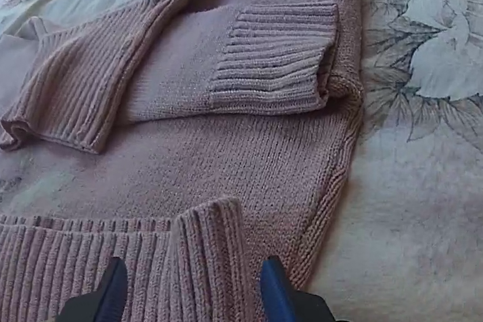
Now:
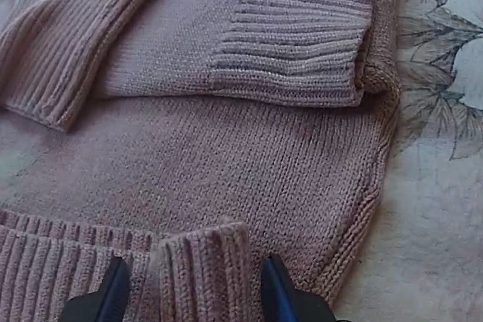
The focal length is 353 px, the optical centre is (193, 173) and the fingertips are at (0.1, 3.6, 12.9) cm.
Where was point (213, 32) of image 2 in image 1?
[209, 63]
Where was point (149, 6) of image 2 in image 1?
[156, 45]
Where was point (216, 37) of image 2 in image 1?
[212, 66]
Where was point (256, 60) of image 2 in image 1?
[244, 82]
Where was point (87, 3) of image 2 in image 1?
[105, 46]
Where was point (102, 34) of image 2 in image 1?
[121, 71]
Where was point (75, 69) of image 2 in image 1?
[101, 102]
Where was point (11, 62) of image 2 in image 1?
[45, 99]
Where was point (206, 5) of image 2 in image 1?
[203, 41]
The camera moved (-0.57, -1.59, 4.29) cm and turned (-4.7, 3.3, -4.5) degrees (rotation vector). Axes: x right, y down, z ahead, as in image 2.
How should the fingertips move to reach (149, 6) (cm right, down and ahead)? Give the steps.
Same point in image 1: (156, 45)
Lens distortion: too large to triangulate
Estimated depth ≈ 20.6 cm
Right of the camera ≈ -2.8 cm
Down from the camera ≈ -10.6 cm
From the fingertips = (right, down, depth) − fingertips = (-2.8, -10.6, 20.6) − (0.1, 3.6, 12.9) = (-2.9, -14.2, 7.7) cm
Between the fingers? no
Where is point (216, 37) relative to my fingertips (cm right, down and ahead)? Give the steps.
Same point in image 1: (212, 66)
Lens distortion: small
Corrected for the turn = (212, 66) rotated by (4.7, -3.3, 4.5) degrees = (202, 35)
Shift in x = 202 − 216 = -14 px
Pixels from centre = 202 − 193 = 9 px
Depth = (focal length × move right − pixels from centre × move ahead) / shift = (353 × (-0.57) − 9 × 4.29) / (-14) = (-201.21 − 38.61) / (-14) = -239.82 / (-14) = 17.1 cm
Right of the camera ≈ 1.2 cm
Down from the camera ≈ -7.0 cm
From the fingertips = (right, down, depth) − fingertips = (1.2, -7.0, 17.1) − (0.1, 3.6, 12.9) = (1.1, -10.6, 4.2) cm
Between the fingers? no
